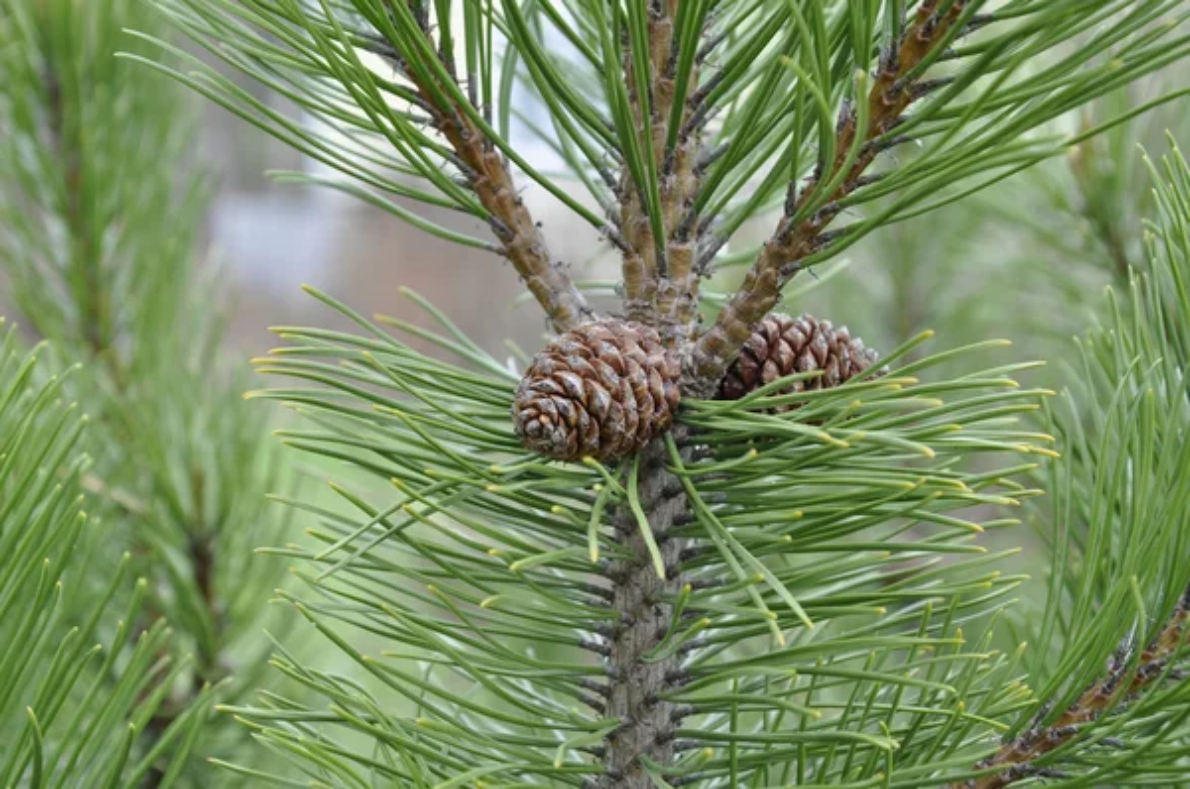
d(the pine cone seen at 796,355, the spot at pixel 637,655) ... 0.116 meters.
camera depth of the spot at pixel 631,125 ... 0.563 meters.
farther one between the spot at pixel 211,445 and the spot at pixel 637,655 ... The spot at pixel 211,445.
